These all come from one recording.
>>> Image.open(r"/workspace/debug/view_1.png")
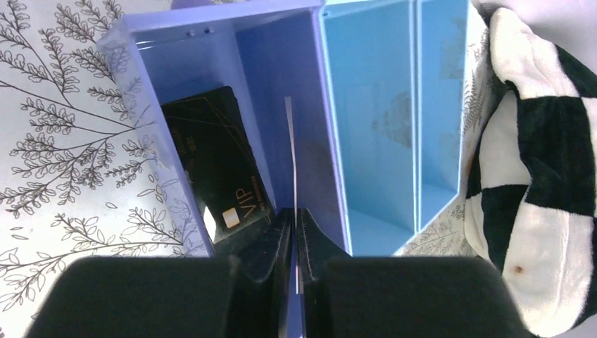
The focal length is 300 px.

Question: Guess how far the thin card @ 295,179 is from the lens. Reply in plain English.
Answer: 6.9 inches.

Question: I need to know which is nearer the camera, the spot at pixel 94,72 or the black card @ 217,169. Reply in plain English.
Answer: Going with the spot at pixel 94,72.

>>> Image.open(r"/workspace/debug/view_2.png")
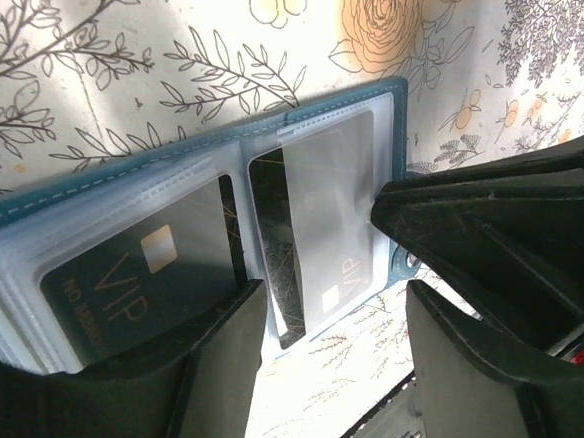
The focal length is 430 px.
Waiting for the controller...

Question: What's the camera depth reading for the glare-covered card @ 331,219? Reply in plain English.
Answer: That's 6.5 inches.

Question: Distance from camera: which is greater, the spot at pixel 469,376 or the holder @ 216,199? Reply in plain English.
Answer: The holder @ 216,199 is deeper.

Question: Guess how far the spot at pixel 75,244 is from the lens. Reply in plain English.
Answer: Looks like 4.4 inches.

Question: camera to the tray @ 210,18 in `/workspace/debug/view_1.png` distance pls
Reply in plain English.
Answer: I'd estimate 3.8 inches.

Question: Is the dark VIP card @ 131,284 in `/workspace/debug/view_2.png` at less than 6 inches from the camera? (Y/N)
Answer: Y

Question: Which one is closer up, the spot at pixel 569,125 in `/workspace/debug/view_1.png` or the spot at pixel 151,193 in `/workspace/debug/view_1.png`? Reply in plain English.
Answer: The spot at pixel 151,193 in `/workspace/debug/view_1.png`.

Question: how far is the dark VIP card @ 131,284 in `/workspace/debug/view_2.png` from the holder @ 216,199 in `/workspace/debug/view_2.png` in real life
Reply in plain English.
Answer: About 1.3 inches apart.

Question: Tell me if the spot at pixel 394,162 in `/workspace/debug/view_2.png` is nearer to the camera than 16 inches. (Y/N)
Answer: Y

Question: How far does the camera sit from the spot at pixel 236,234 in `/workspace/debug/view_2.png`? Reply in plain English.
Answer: Close to 5.5 inches.

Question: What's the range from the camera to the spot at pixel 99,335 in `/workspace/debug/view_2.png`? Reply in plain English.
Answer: It's about 4.8 inches away.

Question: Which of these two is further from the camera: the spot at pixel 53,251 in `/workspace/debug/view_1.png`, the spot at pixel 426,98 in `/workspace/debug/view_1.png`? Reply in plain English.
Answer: The spot at pixel 426,98 in `/workspace/debug/view_1.png` is further.

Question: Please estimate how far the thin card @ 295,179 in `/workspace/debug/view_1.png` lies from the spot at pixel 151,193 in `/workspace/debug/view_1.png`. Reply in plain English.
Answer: Around 3.2 inches, point to point.

